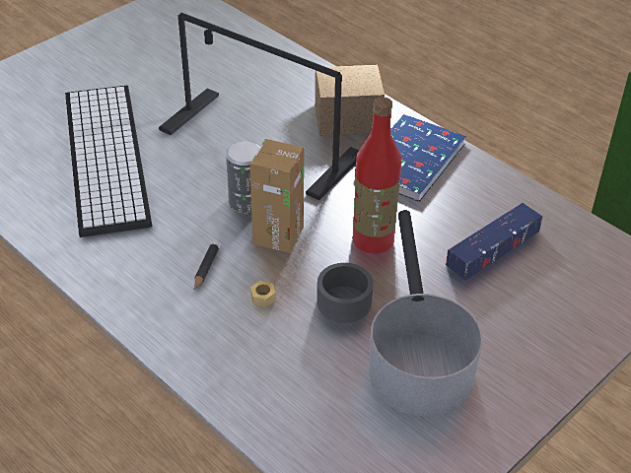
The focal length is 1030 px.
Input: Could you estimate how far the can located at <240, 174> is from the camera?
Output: 1.83 m
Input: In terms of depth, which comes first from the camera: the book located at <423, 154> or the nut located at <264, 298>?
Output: the nut
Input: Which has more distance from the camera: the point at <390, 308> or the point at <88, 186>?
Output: the point at <88, 186>
